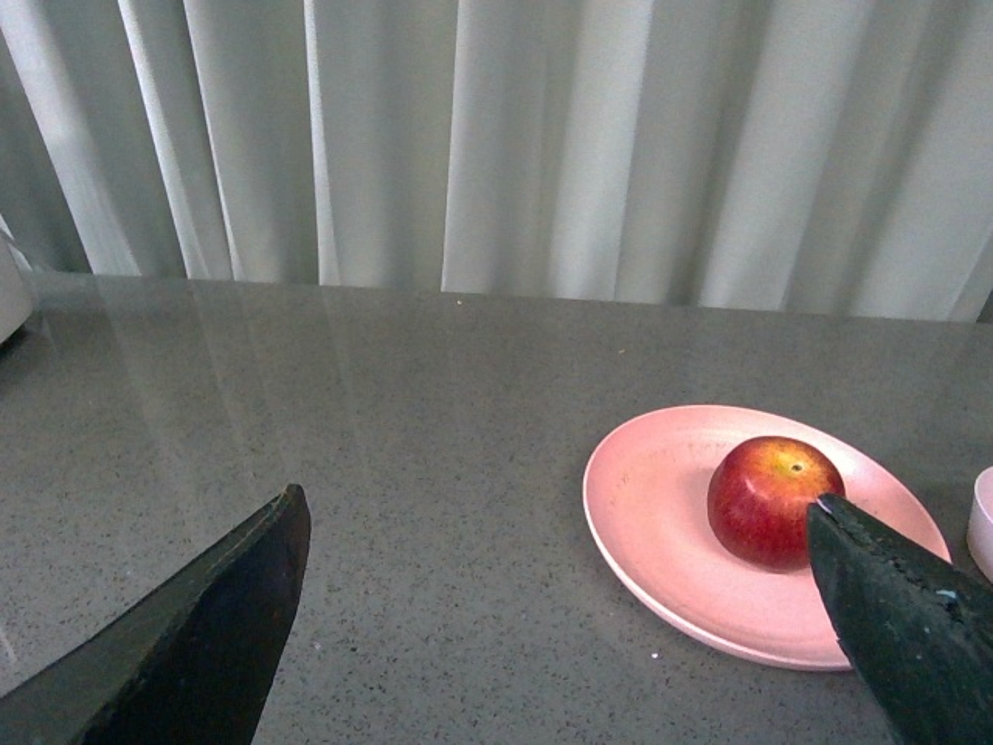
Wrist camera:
Q1. If this image is rotated 90 degrees clockwise, would the apple end up below or above the gripper?
A: above
B: below
A1. B: below

Q2. Someone facing the camera is told to glance toward the plate seen at <646, 480>. With 12 o'clock straight ahead, should they glance nearer 9 o'clock or 3 o'clock?
A: 3 o'clock
B: 9 o'clock
A2. B: 9 o'clock

Q3. From the camera's view, if a tape measure were pulled out from the apple to reach the gripper, which way would it extend, left or right?
A: right
B: left
A3. B: left

